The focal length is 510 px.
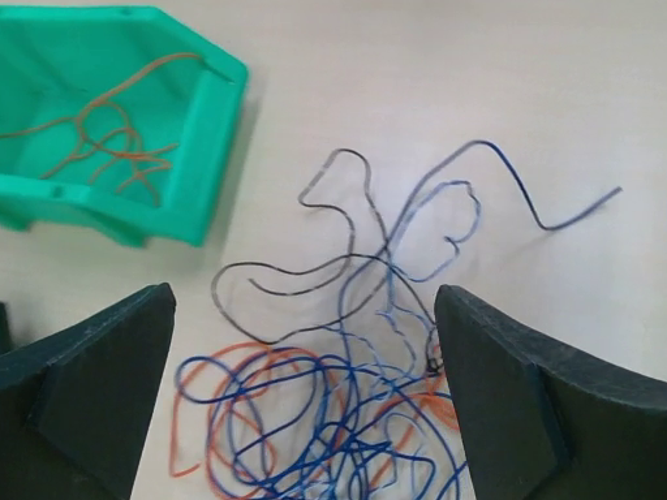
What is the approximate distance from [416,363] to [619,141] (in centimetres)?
17.1

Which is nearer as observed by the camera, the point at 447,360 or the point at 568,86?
the point at 447,360

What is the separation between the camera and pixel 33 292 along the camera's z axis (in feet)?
1.051

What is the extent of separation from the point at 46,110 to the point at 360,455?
0.319 metres

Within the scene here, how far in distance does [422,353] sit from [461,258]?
0.185 feet

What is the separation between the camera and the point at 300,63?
34.2cm

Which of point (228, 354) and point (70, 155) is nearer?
point (228, 354)

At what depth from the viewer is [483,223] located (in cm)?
28.6

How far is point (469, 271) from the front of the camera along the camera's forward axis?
279 mm

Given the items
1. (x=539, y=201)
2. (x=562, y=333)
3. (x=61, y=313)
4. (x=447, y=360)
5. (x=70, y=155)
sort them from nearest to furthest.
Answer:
1. (x=447, y=360)
2. (x=562, y=333)
3. (x=539, y=201)
4. (x=61, y=313)
5. (x=70, y=155)

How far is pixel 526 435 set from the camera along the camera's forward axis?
89 mm

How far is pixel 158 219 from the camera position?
0.265m

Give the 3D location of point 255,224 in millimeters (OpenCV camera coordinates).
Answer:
(-47, -15, 309)

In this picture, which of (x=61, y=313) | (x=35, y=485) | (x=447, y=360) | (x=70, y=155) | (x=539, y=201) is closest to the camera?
(x=35, y=485)

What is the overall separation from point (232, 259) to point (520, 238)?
165 millimetres

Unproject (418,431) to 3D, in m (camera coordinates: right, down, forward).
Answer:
(0.043, 0.091, 0.259)

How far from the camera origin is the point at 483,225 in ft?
0.938

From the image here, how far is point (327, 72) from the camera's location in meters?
0.336

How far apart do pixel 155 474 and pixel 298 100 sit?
23.8cm

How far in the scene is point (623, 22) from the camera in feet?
1.022

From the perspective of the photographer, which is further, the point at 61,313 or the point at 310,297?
the point at 61,313

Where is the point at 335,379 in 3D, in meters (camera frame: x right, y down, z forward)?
(0.001, 0.069, 0.273)

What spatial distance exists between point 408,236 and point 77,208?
17.7 cm
